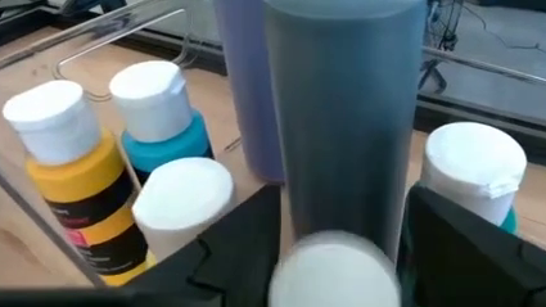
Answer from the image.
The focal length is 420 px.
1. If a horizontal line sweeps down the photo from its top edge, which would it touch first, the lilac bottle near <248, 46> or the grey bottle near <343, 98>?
The lilac bottle.
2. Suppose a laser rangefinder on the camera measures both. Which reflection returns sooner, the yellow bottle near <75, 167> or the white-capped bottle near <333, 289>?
The white-capped bottle.
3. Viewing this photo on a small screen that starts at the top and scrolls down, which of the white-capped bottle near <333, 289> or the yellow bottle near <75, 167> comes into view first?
The yellow bottle.
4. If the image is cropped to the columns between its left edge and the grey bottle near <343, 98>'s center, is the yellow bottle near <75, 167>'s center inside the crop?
Yes.
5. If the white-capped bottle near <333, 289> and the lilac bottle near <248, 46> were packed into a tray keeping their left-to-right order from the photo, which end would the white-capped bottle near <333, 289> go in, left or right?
Right.
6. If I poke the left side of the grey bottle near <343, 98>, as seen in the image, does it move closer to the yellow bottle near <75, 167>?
No.
